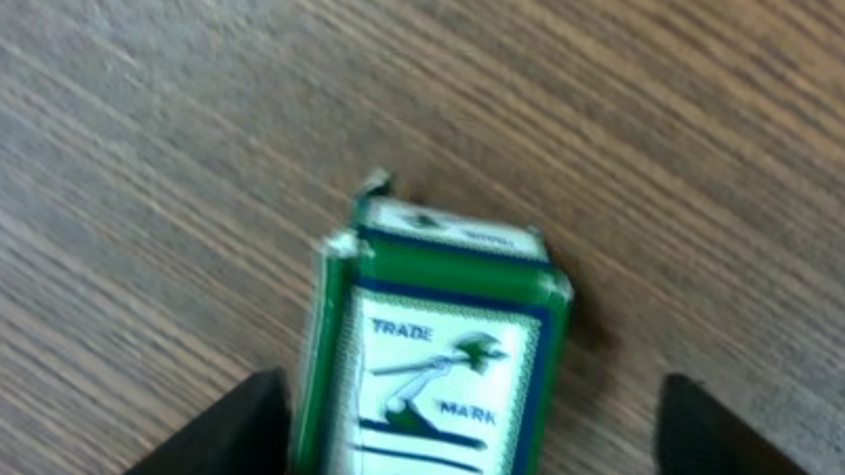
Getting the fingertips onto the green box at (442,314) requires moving 0 cm to the left, 2 cm up and 0 cm back.
